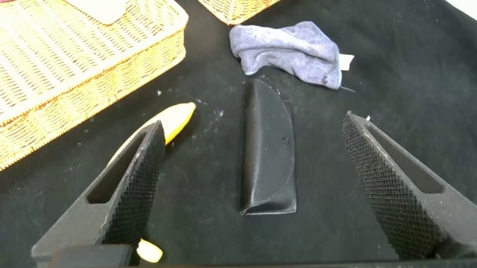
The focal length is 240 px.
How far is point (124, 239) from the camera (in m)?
0.08
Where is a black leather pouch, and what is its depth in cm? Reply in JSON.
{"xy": [269, 192], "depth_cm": 26.7}
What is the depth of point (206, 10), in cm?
42.4
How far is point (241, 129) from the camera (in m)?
0.33
